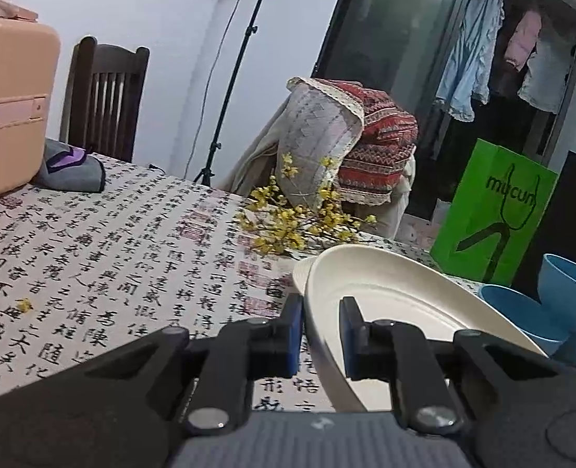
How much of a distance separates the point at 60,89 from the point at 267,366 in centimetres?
92.9

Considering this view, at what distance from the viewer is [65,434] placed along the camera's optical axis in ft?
0.169

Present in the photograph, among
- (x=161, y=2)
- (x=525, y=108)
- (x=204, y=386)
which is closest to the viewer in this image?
(x=204, y=386)

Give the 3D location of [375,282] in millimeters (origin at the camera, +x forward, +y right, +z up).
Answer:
(224, 51, -29)

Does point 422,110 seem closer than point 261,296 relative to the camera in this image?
No

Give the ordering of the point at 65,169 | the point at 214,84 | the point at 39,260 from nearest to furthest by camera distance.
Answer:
the point at 39,260
the point at 65,169
the point at 214,84

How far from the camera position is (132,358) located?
3.26 inches

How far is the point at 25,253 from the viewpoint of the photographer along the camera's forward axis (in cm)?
36.9

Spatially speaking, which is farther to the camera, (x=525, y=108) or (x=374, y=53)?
(x=525, y=108)

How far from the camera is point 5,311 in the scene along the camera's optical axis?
11.10 inches

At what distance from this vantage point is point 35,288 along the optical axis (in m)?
0.328

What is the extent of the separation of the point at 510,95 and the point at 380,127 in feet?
7.500

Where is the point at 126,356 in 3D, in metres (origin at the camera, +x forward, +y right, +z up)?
(0.082, -0.038, -0.029)

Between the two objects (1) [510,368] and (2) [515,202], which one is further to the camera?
(2) [515,202]

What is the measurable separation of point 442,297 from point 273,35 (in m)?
1.805

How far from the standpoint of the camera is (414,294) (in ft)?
0.778

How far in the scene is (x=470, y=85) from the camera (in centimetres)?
247.1

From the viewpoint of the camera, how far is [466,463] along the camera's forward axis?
0.156 ft

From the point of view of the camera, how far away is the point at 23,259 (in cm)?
35.8

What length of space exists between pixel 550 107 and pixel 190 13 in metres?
2.851

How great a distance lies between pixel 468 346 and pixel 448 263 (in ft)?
2.334

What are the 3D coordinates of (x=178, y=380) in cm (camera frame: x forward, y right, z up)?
(8.3, -2.6, -3.4)

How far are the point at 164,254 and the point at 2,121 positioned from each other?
0.934ft
